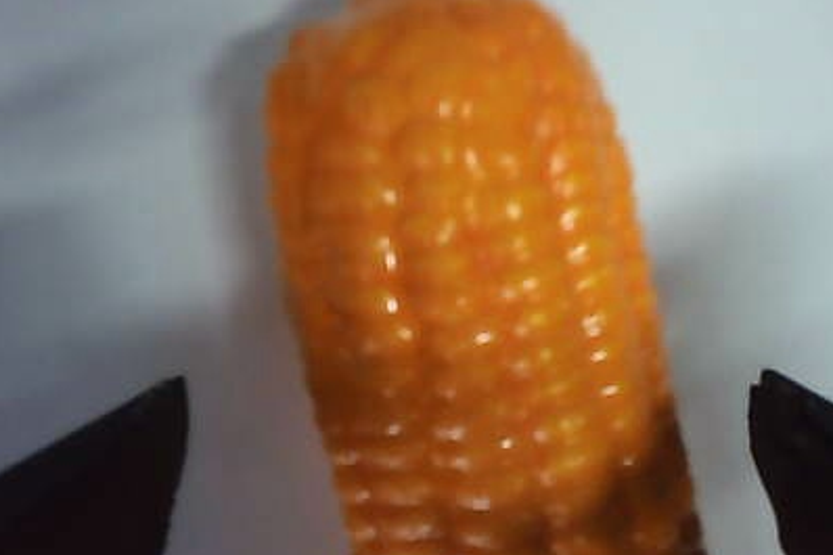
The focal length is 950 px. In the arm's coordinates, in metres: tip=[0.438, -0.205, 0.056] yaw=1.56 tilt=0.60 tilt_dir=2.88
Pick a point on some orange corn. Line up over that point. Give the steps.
Orange corn: pixel (476, 405)
Going straight down, the gripper lands at: (472, 407)
Error right in the picture ~ -0.002 m
Error up in the picture ~ 0.000 m
Picture right, in the arm's axes = (cos(yaw), sin(yaw)) = (cos(1.56), sin(1.56)) = (0.011, 1.000)
Picture up, in the arm's axes = (-sin(yaw), cos(yaw)) = (-1.000, 0.011)
Move = error right * picture right + error up * picture up = -0.002 * (0.011, 1.000) + 0.000 * (-1.000, 0.011) = (0.000, -0.002) m
Goal = tip + move = (0.438, -0.205) + (0.000, -0.002) = (0.438, -0.207) m
Distance to move = sqrt(0.000**2 + (-0.002)**2) = 0.002 m
Already lined up (within 0.02 m)? 0.002 < 0.02, so yes
